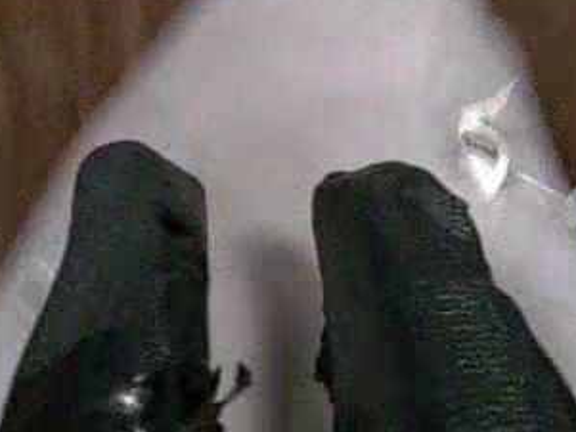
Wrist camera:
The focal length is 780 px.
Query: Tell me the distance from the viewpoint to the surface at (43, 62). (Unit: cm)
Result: 43.7 centimeters.
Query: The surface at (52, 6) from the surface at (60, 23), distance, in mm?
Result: 11 millimeters.
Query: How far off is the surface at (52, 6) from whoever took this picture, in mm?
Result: 421 millimeters.
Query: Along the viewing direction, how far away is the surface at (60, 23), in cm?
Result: 42.5 centimeters.
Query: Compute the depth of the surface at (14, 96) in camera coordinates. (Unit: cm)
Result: 45.1 centimeters.
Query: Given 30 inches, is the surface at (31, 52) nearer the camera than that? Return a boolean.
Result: True
